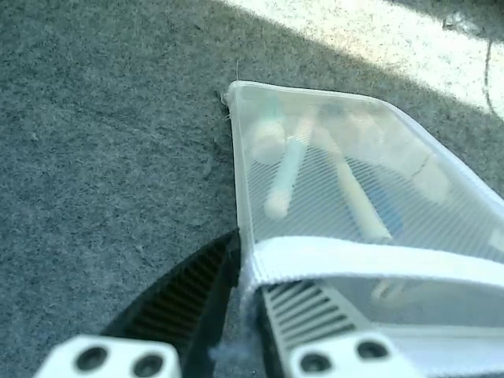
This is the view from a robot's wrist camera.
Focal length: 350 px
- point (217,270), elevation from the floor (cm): 16.6
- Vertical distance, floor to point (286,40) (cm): 0.0
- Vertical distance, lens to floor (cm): 28.1
